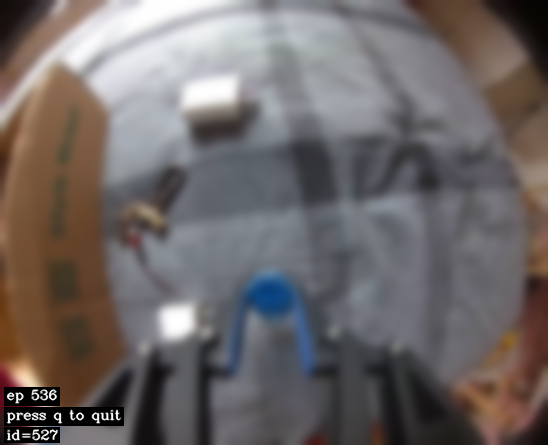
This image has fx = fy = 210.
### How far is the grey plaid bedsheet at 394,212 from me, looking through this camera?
About 5.8 inches.

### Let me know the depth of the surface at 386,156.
About 5.9 inches.

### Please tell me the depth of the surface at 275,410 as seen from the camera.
About 5.6 inches.

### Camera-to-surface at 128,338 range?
About 5.9 inches.

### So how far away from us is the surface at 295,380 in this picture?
About 5.7 inches.

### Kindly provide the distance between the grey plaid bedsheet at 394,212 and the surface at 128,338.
About 10.3 inches.

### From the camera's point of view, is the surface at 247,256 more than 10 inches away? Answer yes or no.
No.

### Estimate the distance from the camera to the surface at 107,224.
About 6.2 inches.

